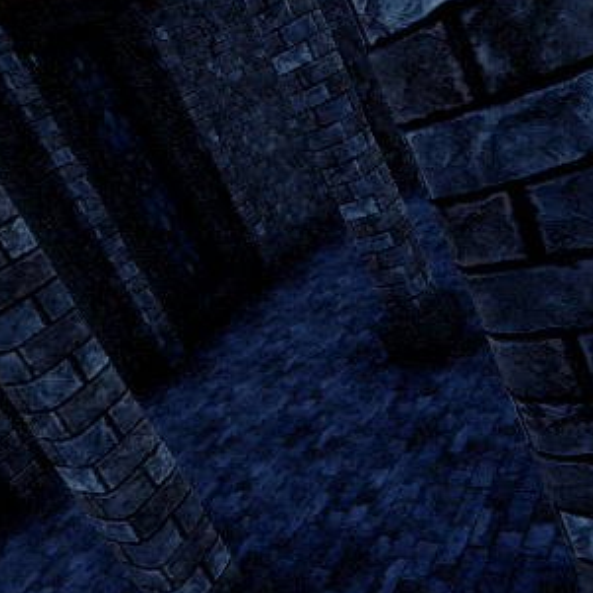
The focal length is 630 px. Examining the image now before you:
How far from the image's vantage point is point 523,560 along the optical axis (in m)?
4.23

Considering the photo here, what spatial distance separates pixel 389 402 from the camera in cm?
661

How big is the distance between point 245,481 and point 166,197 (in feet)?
20.3

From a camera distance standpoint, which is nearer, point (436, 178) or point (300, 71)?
point (436, 178)

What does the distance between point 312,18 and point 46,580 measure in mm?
6225

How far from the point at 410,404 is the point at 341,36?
9126mm

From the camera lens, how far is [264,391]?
812cm

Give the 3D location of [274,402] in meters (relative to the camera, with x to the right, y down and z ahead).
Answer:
(-0.29, 1.29, 7.71)

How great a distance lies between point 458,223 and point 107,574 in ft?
18.8

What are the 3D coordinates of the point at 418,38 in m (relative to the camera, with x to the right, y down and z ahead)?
(0.27, -0.57, 1.41)

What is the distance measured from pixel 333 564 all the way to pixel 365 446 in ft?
4.64

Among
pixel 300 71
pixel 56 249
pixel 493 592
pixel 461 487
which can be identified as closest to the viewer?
pixel 493 592

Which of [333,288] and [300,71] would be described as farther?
[333,288]

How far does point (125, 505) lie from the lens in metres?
3.72

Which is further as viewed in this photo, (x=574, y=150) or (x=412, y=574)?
(x=412, y=574)

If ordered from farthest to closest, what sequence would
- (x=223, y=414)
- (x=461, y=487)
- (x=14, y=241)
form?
(x=223, y=414) → (x=461, y=487) → (x=14, y=241)

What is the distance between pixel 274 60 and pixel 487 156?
5.17m

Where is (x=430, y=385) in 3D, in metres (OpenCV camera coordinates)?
(1.36, 0.91, 6.58)

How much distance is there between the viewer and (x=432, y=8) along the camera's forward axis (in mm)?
1363

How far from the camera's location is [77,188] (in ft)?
30.1

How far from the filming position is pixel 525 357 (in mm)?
1708

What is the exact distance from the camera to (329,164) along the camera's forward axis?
6.49 meters

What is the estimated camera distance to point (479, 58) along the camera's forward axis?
1.37 m
